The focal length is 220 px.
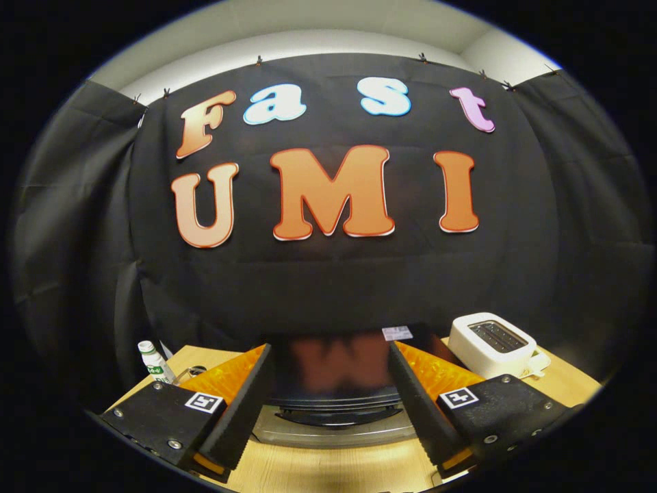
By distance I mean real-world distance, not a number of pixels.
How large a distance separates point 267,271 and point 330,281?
7.56 inches

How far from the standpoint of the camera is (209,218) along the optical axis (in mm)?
652

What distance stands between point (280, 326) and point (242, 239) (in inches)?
13.20

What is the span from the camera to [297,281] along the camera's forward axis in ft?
2.126

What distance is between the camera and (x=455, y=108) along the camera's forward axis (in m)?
0.606

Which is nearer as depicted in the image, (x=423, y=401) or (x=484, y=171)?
(x=423, y=401)

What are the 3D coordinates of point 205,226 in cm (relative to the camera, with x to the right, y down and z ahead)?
(-40.1, -7.7, 65.6)

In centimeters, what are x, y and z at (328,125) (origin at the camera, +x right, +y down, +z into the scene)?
(-0.1, -44.4, 62.1)

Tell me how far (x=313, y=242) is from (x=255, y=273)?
210 mm

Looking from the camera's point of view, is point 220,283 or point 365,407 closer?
point 365,407

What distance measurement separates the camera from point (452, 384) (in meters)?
0.074

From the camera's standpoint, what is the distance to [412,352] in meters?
0.118

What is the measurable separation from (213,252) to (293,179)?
0.369 m

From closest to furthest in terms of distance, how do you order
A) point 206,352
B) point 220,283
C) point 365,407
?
point 365,407, point 206,352, point 220,283

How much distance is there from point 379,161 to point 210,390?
2.260 ft

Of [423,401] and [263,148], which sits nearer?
[423,401]

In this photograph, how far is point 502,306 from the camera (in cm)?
63.1

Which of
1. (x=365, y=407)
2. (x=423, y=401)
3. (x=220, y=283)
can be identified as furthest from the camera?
(x=220, y=283)

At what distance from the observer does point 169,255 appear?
0.685 metres

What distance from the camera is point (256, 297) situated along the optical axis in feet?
2.166

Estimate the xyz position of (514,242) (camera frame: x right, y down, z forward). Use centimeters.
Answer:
(69.3, -2.9, 62.0)

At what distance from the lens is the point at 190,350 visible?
542mm

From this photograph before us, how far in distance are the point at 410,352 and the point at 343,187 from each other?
1.876 feet
